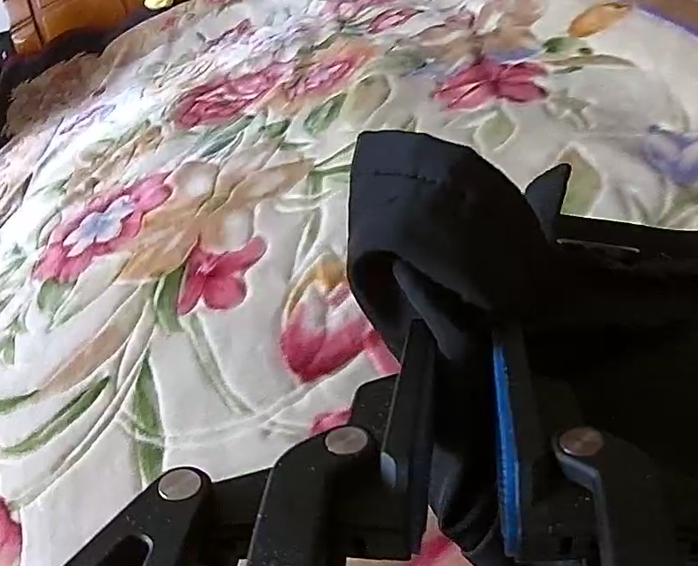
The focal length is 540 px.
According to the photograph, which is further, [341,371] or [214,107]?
[214,107]

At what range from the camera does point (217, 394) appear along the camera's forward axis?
0.371 m

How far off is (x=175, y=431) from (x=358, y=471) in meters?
0.312

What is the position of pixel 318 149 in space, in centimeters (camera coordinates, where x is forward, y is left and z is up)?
(57.4, 3.5, 14.2)

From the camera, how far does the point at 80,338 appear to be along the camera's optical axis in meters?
0.462

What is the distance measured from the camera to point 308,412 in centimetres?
34.1

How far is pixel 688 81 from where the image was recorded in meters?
0.444

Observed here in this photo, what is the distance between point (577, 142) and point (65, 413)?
506mm

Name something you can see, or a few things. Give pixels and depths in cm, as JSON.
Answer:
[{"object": "floral blanket", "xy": [197, 185], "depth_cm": 60.2}]

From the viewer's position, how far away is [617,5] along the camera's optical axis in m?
0.543

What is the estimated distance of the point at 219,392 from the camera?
37.2 centimetres

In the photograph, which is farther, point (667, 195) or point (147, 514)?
point (667, 195)

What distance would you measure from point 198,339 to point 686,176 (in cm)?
41.9

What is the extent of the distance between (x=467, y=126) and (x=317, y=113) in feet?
0.700

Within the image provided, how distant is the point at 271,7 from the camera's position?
3.765 feet

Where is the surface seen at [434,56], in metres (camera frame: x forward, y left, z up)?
(0.664, -0.106, 0.296)

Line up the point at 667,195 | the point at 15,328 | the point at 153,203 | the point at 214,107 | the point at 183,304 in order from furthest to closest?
the point at 214,107 → the point at 153,203 → the point at 15,328 → the point at 183,304 → the point at 667,195

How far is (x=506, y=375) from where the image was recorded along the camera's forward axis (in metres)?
0.101
